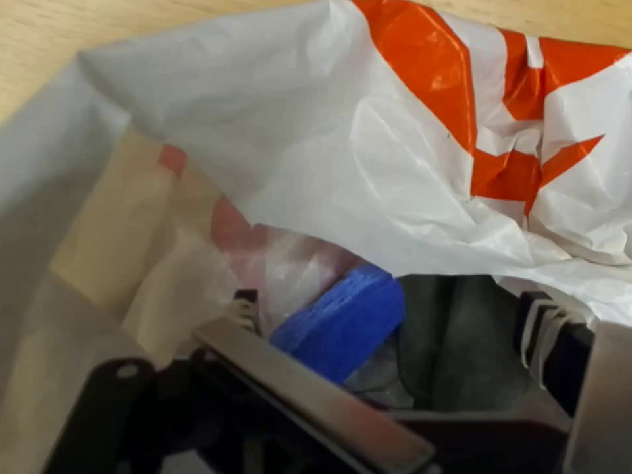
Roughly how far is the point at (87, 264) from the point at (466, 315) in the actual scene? Just about 17.7 cm.
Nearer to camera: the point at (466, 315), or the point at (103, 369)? It looks like the point at (103, 369) is nearer.
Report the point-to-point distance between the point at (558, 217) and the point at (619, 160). That's roughly 2.7 cm.
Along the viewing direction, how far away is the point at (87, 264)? I'd say 23.2 cm.
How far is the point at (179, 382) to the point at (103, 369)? Looks like 1.7 cm.
